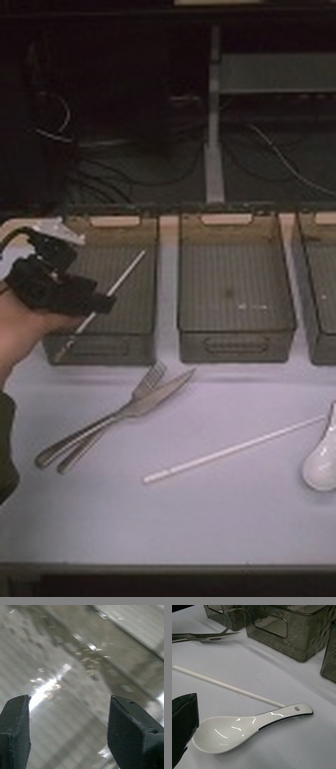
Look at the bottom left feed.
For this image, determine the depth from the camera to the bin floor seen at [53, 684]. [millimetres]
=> about 234 mm
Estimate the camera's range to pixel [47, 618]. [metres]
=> about 0.275 m
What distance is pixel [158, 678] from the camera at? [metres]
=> about 0.267 m
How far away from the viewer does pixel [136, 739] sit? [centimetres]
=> about 7.9 cm
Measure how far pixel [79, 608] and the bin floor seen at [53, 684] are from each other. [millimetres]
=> about 117 mm
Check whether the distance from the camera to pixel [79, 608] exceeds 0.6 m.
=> no
